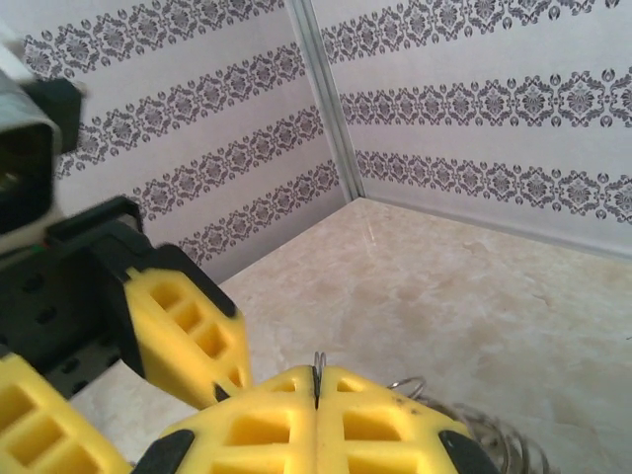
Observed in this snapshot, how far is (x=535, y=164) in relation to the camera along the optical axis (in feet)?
1.899

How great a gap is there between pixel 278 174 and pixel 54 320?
2.484 ft

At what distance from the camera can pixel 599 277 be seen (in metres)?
0.498

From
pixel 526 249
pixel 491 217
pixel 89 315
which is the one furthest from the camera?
pixel 491 217

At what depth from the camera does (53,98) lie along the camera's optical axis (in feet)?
0.338

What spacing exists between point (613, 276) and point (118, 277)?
57.7cm

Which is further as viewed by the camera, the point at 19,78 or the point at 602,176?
the point at 602,176

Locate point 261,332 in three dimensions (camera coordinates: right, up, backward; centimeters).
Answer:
(-8.8, -14.6, -62.5)

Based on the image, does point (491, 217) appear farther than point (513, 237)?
Yes

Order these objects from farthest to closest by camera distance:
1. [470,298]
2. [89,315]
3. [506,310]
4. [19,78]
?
[470,298]
[506,310]
[89,315]
[19,78]

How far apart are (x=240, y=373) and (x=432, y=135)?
673 mm

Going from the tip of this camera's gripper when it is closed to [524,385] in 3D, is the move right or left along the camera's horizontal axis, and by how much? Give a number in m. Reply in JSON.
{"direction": "right", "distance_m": 0.221}

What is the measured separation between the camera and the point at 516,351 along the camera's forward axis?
446 mm

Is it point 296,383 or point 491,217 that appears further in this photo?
point 491,217

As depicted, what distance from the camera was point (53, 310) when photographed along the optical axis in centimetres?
13.5

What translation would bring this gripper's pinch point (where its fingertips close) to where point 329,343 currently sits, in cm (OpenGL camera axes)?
(1.8, -11.0, -46.1)

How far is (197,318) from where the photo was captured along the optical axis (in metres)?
0.141

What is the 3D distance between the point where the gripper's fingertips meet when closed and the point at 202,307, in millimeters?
63

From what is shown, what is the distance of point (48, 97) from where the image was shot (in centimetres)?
10.2

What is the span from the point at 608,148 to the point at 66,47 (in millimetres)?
799

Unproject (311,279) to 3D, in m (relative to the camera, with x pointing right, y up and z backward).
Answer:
(-0.009, -0.070, -0.708)

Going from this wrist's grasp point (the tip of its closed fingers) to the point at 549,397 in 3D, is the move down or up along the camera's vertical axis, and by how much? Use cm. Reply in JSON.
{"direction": "down", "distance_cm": 12.3}

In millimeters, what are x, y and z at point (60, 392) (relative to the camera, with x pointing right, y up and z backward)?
(-100, -59, -150)

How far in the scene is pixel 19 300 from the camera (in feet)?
0.402

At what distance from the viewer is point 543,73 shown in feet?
1.665

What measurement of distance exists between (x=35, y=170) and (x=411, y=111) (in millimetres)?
703

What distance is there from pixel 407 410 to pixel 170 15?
2.591 feet
